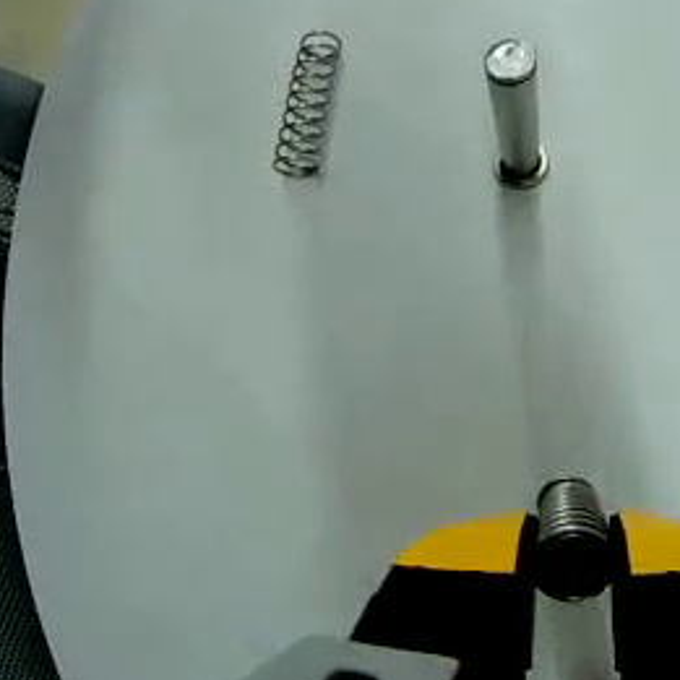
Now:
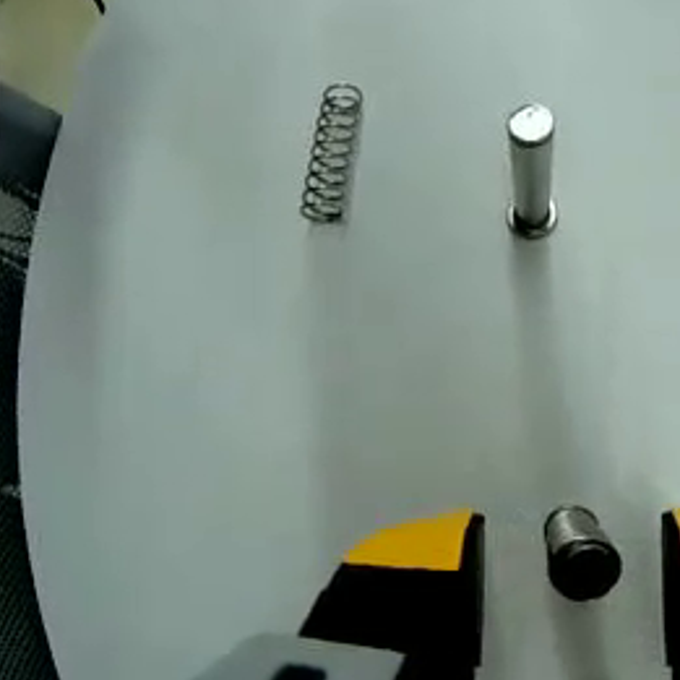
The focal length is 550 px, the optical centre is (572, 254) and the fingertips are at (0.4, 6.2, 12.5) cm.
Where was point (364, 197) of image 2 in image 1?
[343, 149]
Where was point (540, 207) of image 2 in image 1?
[529, 154]
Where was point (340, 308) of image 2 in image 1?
[319, 268]
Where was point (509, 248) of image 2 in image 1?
[496, 200]
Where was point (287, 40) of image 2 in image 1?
out of view
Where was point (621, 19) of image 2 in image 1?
out of view
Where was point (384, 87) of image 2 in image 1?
[367, 38]
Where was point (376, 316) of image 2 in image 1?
[357, 276]
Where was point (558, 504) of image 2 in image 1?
[557, 474]
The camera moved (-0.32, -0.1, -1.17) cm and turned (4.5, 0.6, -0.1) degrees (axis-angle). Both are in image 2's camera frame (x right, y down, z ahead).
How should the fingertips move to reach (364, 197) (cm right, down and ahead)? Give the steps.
In image 1: (343, 149)
Lens distortion: too large to triangulate
Depth: about 18.5 cm
Right of the camera: about -7.4 cm
Down from the camera: about -2.0 cm
From the fingertips = (right, down, depth) - fingertips = (-7.4, -2.0, 18.5) - (0.4, 6.2, 12.5) = (-7.8, -8.2, 6.0) cm
Between the fingers? no
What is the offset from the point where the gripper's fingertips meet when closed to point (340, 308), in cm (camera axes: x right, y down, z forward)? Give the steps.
In image 1: (319, 268)
Lens distortion: large, but it has little effect on this depth
Corrected for the turn = (319, 268) rotated by (-4.5, -0.6, 0.1) degrees = (311, 311)
Disparity in x = 311 - 340 = -29 px
Pixels from centre = 311 - 572 = -261 px
Depth = (focal length * move right - pixels from centre * move ahead) / disparity = (550 * (-0.32) - (-261) * (-1.17)) / (-29) = (-176 - 305.37) / (-29) = -481.37 / (-29) = 16.6 cm
Right of the camera: about -7.5 cm
Down from the camera: about 1.8 cm
From the fingertips = (right, down, depth) - fingertips = (-7.5, 1.8, 16.6) - (0.4, 6.2, 12.5) = (-7.9, -4.4, 4.1) cm
Between the fingers? no
